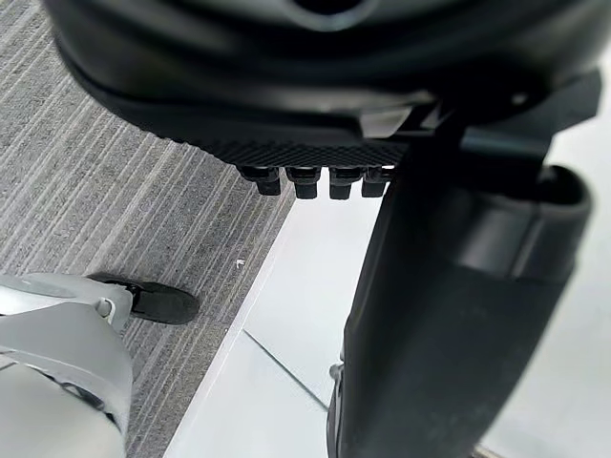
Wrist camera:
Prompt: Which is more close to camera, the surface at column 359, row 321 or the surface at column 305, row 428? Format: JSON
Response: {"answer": "surface at column 359, row 321"}

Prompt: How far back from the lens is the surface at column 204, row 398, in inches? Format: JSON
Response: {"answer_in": 20.4}

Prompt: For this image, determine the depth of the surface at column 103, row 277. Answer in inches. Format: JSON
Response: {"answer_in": 20.8}

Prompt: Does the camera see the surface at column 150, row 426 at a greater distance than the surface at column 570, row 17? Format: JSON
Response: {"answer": true}

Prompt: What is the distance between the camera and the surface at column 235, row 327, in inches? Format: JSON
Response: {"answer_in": 22.9}

